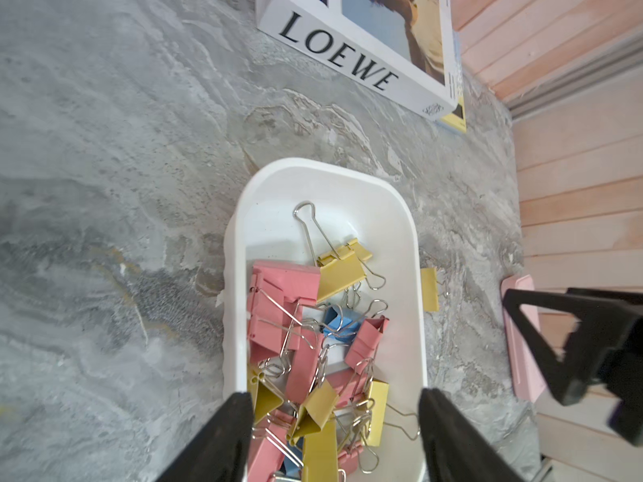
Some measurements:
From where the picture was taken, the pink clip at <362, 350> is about 24.1 cm away.
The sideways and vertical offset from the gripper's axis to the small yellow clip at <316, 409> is 1.3 cm to the left and 9.5 cm down.
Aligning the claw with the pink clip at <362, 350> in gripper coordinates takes 2.4 cm to the right and 9.8 cm down.
